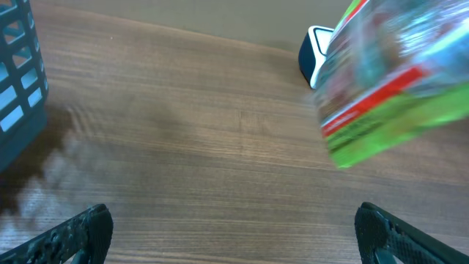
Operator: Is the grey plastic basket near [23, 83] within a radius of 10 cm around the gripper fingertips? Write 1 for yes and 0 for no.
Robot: 0
